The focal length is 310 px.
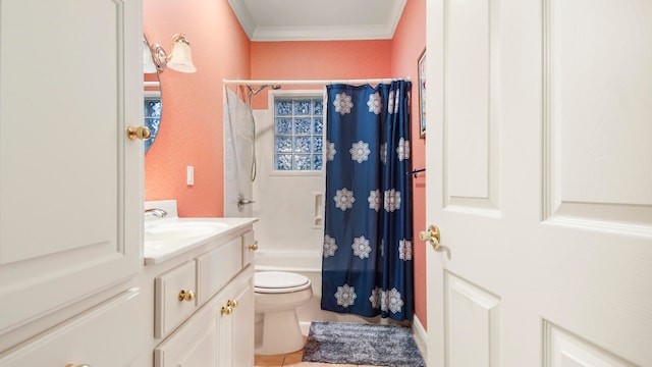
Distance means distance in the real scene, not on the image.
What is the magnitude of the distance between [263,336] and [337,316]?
69 centimetres

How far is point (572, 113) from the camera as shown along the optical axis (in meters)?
0.54

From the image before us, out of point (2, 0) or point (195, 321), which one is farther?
point (195, 321)

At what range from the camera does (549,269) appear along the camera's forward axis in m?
0.57

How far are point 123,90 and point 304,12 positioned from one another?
2.67 metres

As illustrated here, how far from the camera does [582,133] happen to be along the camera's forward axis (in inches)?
20.6

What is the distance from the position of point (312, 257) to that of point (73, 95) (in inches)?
107

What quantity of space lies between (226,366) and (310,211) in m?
2.10

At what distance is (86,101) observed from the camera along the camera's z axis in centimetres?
49

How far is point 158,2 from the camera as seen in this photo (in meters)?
1.49

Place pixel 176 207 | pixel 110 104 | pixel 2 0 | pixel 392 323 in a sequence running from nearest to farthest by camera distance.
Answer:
pixel 2 0
pixel 110 104
pixel 176 207
pixel 392 323

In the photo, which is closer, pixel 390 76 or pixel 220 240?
pixel 220 240

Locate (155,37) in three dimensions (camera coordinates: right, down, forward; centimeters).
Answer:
(-81, -69, 148)

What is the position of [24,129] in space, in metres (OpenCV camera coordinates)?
(-0.38, -0.07, 0.39)

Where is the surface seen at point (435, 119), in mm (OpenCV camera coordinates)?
(353, -205, 1007)

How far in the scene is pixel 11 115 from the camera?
377 mm

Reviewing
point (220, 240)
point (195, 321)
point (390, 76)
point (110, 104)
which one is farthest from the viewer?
point (390, 76)

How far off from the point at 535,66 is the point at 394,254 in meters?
1.94

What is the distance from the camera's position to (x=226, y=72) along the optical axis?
2430 mm

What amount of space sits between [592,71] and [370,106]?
2043 mm

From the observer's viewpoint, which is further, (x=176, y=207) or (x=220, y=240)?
(x=176, y=207)

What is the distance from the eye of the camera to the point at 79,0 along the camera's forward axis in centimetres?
48

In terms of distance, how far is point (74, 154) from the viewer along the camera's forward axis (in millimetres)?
468
